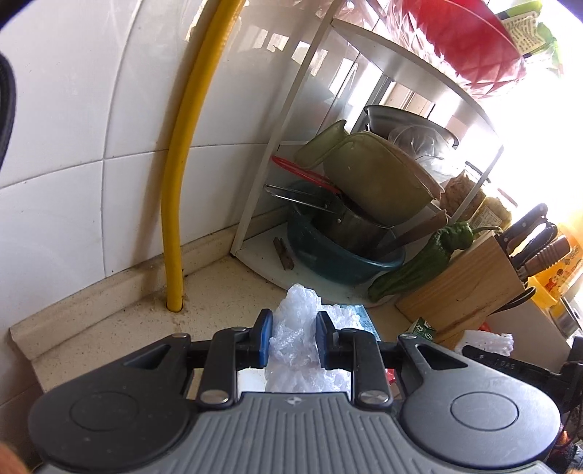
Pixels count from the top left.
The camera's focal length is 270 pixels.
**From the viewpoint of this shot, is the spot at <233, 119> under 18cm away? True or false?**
false

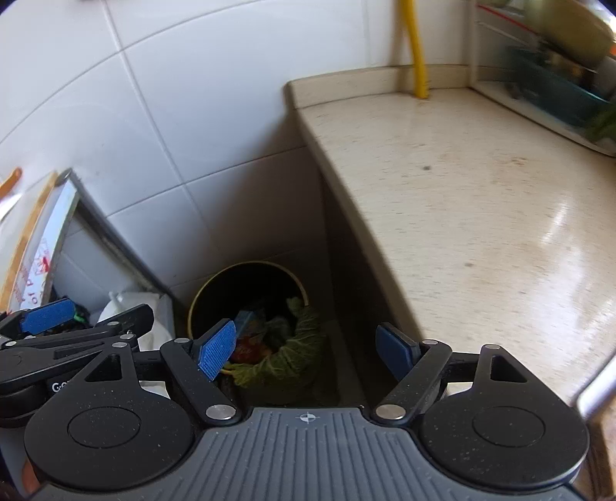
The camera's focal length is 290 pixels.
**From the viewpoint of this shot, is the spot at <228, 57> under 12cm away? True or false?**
false

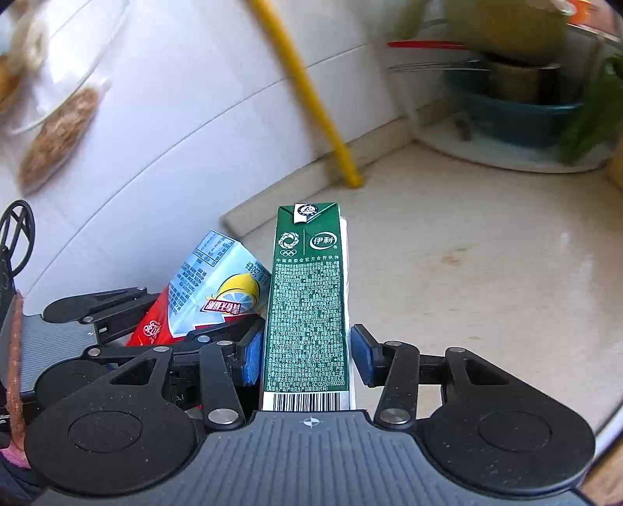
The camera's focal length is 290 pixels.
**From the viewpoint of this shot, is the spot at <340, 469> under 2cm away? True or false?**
false

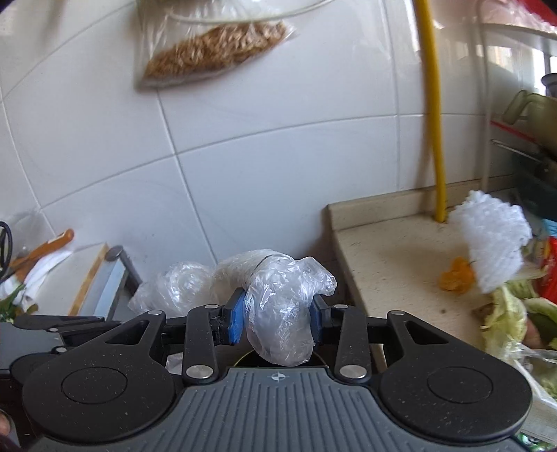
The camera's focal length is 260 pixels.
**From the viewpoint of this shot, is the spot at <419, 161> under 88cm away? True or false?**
true

